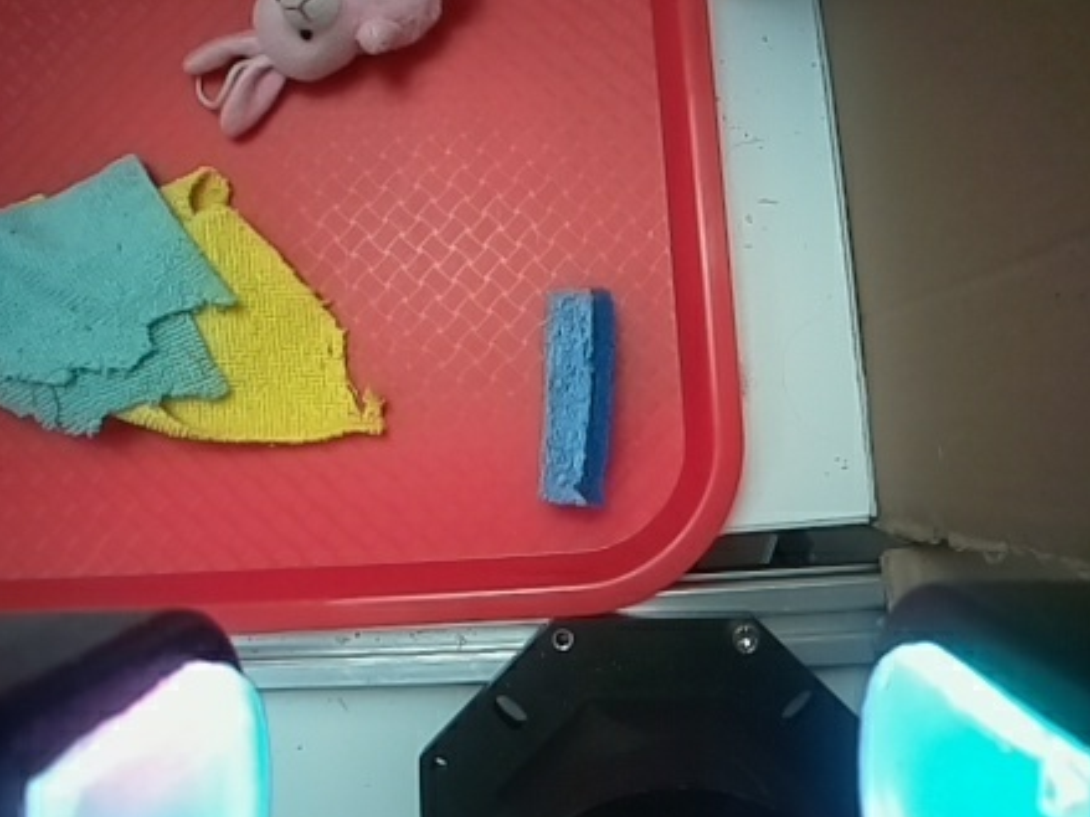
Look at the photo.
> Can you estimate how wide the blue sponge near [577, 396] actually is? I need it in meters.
0.023 m wide.
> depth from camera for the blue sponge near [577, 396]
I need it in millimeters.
I'd say 276 mm.
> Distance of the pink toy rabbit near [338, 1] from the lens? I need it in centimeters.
Approximately 27.8 cm.
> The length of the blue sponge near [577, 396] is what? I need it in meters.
Approximately 0.074 m.
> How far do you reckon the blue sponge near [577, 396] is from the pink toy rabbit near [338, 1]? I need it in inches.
Best guess: 6.2 in.
